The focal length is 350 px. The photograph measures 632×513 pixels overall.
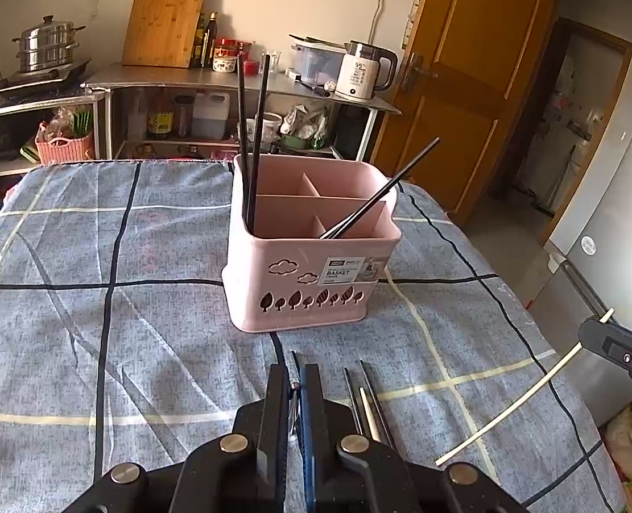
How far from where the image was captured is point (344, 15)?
1396 mm

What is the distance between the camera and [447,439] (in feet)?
0.908

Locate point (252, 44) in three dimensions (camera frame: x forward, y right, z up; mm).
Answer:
(1385, -274, 988)

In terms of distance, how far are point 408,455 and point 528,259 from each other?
8.389 feet

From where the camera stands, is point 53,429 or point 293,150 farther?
point 293,150

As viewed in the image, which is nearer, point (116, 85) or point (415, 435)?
point (415, 435)

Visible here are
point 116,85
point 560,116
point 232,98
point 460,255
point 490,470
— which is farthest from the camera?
point 560,116

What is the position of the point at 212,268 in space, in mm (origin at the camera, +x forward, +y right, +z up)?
(383, -116, -13)

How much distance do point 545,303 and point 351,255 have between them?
96.7 cm

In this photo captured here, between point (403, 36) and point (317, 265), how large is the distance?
1.761 m

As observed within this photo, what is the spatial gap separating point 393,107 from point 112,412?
1447mm

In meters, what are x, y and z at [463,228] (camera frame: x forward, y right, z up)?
(2.050, 0.924, 0.188)

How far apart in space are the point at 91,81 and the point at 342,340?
1.227 meters

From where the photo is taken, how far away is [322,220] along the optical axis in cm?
32.8

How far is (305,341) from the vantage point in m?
0.332

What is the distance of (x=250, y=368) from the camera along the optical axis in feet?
0.955

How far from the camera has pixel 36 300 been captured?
0.275m

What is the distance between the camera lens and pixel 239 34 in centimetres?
133.9

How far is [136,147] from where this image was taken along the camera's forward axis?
139.3 cm

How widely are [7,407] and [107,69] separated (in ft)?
4.732

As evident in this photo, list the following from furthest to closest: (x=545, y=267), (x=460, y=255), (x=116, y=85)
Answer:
(x=545, y=267) → (x=116, y=85) → (x=460, y=255)

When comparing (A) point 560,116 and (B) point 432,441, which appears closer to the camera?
(B) point 432,441

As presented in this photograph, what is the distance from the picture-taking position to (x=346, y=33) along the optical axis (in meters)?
1.464
